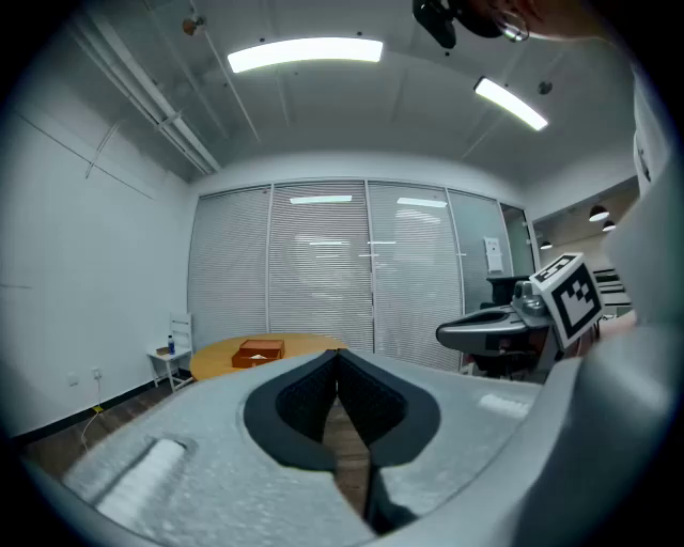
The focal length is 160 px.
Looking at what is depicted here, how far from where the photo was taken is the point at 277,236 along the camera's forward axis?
1694mm

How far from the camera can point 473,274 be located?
173.0 cm

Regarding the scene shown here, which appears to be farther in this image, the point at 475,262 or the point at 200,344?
the point at 475,262

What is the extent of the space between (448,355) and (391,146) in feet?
9.340

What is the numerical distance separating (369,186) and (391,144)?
0.864 m

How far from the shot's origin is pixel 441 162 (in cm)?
190.0

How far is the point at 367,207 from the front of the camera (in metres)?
1.760

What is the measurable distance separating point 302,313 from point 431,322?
56.15 inches

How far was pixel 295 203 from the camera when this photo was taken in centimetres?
174.7

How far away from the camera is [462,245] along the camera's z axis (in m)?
1.764

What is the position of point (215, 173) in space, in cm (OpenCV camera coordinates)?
(-180.3, -141.0, 176.1)

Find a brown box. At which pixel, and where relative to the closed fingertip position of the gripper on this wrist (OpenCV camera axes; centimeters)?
[260, 350], offset (-47.8, 41.3, 72.0)

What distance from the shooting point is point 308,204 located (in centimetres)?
175.0

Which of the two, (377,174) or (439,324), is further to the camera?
(377,174)

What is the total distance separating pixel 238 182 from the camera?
1.755 m

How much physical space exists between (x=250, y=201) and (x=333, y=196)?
3.365 feet

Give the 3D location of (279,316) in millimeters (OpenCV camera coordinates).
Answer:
(-643, 478, 1600)
